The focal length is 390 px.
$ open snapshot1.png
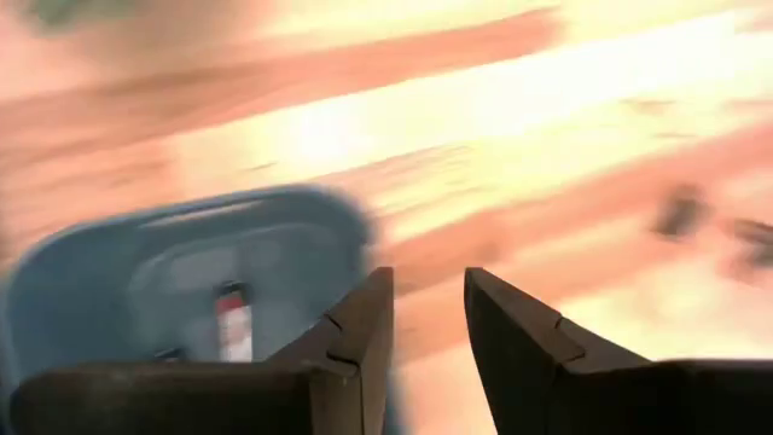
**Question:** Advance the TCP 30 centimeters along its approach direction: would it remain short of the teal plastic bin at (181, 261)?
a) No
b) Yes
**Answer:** a

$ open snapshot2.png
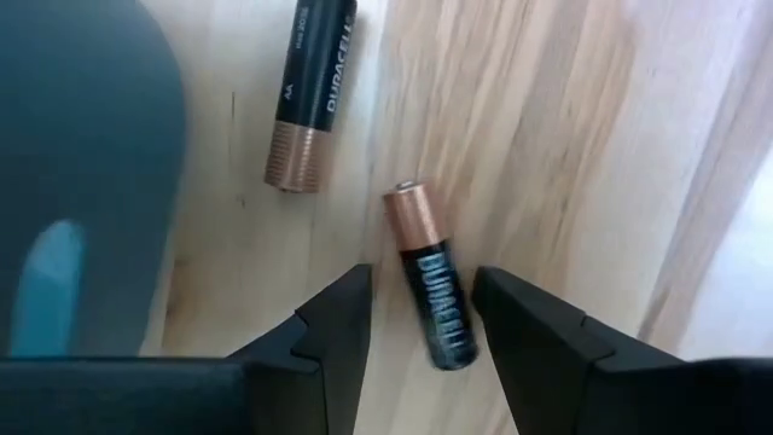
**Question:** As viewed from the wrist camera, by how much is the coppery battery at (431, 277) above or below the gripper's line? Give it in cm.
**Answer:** 0.9 centimeters up.

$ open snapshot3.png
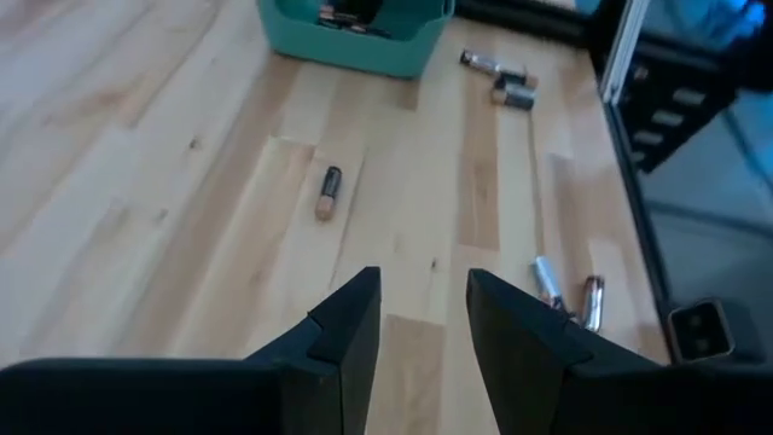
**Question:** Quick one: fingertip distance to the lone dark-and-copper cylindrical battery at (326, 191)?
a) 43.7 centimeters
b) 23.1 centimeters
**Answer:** b

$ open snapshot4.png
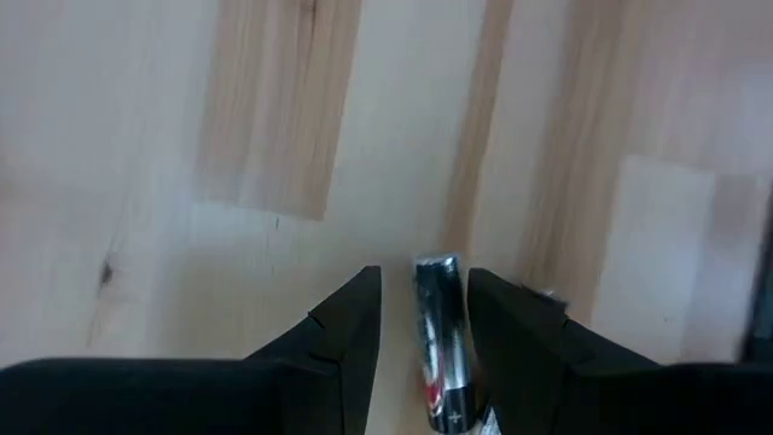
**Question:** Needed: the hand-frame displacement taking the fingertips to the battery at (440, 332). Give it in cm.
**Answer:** 0.3 centimeters right / 0.7 centimeters down / 1.0 centimeters back.

